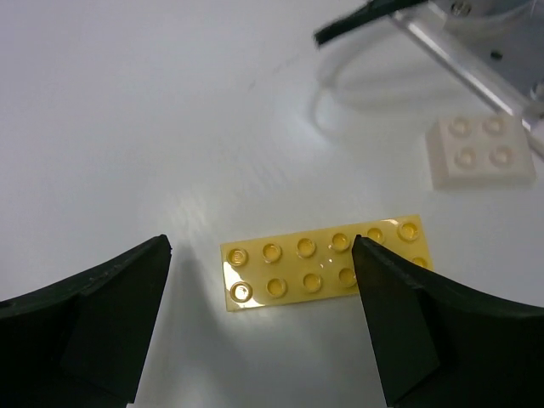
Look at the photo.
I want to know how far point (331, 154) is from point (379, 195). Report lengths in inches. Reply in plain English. The distance separating point (331, 154) and point (379, 195) is roughly 1.3 inches.
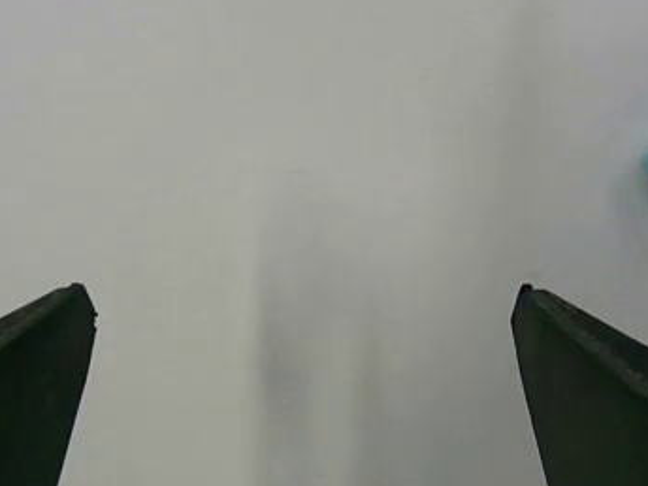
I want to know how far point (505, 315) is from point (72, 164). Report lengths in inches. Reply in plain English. The distance separating point (505, 315) and point (72, 164) is roughly 6.4 inches.
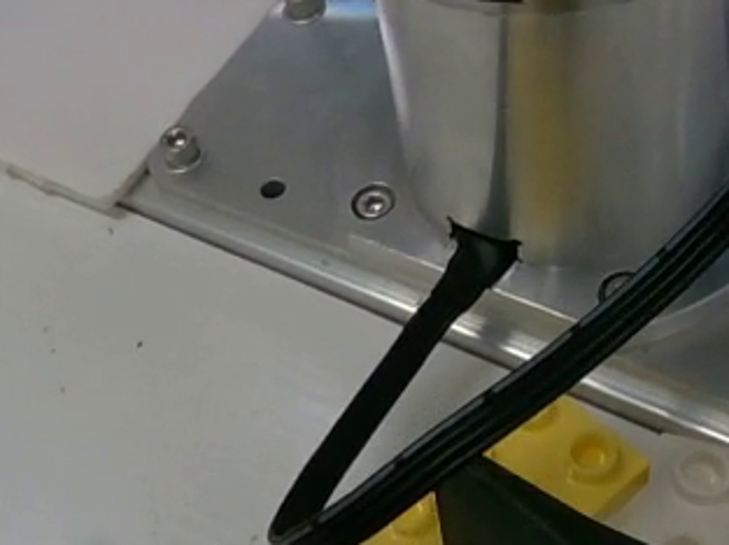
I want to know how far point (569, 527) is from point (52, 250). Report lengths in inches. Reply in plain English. The distance separating point (569, 527) and point (52, 250) is roughly 7.1 inches.
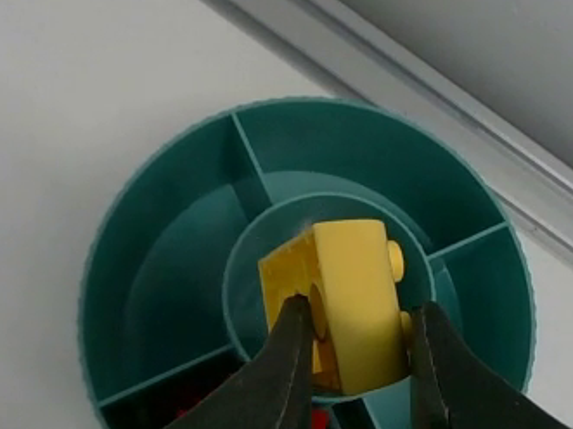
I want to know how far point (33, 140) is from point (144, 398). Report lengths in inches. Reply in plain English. The distance separating point (33, 140) and point (144, 398) is roughly 6.3 inches.
